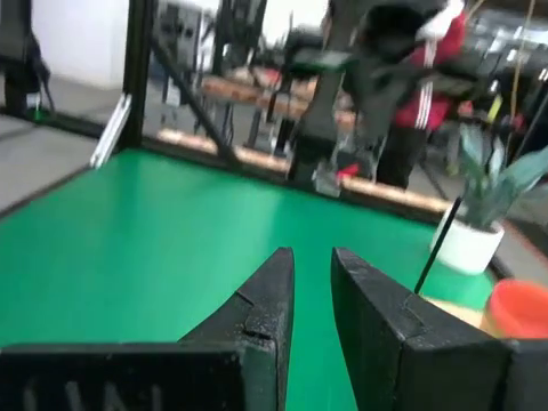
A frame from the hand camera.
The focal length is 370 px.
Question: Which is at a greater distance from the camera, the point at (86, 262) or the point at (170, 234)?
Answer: The point at (170, 234)

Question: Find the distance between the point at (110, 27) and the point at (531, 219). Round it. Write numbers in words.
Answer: One hundred fifty inches

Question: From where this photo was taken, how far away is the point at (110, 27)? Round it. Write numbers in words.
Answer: One hundred thirty inches

